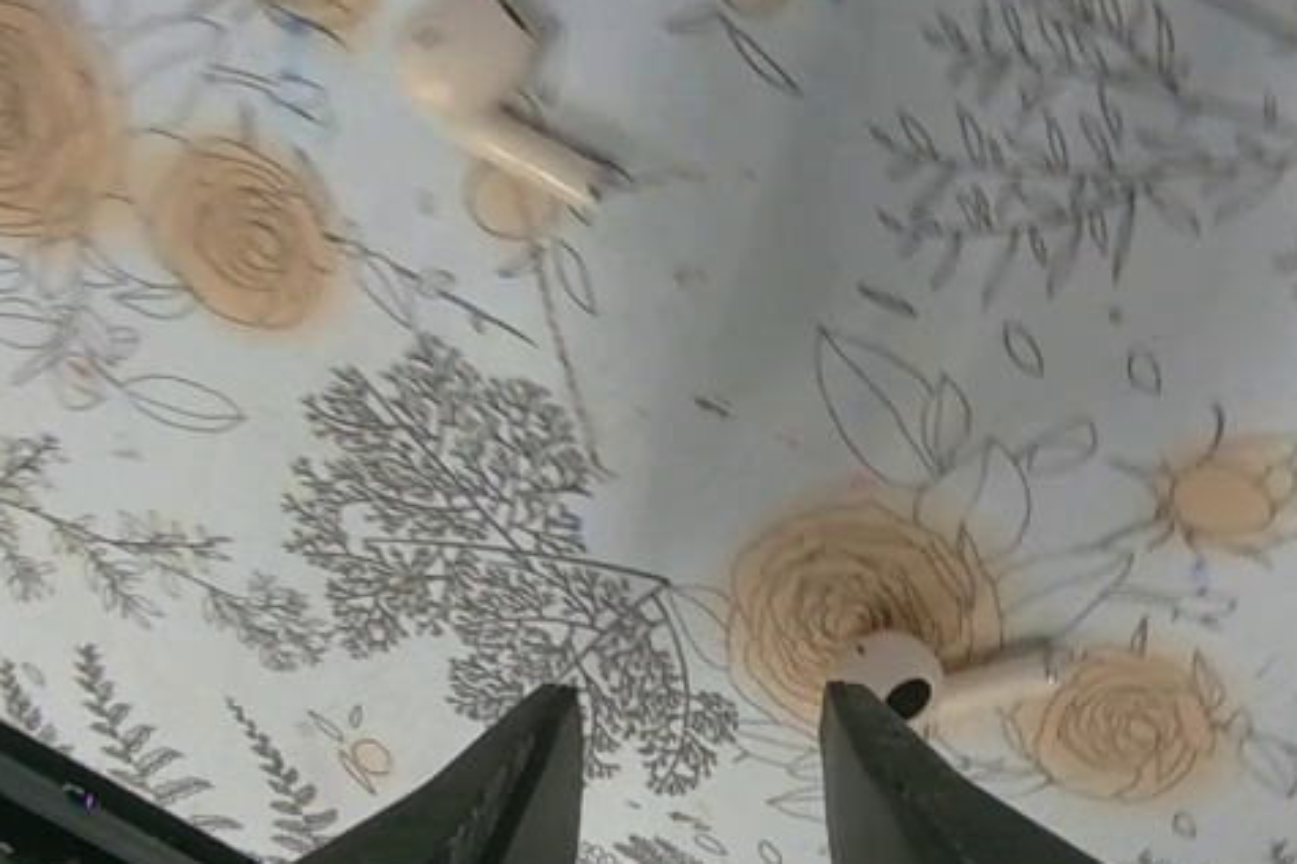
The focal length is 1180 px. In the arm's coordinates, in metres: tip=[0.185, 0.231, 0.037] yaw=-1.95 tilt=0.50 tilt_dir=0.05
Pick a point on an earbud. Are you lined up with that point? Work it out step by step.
Earbud: pixel (467, 42)
Going straight down, the gripper lands at: (750, 600)
Gap right in the picture ≈ -0.032 m
Gap up in the picture ≈ 0.078 m
Picture right, in the arm's axes = (cos(yaw), sin(yaw)) = (cos(-1.95), sin(-1.95)) = (-0.370, -0.929)
Picture up, in the arm's axes = (-sin(yaw), cos(yaw)) = (0.929, -0.370)
Move = gap right · picture right + gap up · picture up = -0.032 · (-0.370, -0.929) + 0.078 · (0.929, -0.370) = (0.084, 0.001) m
Goal = tip + move = (0.185, 0.231) + (0.084, 0.001) = (0.269, 0.232) m
Distance to move = √(0.084² + 0.001²) = 0.084 m
Lined up (within 0.02 m)? 0.084 ≥ 0.02, so no
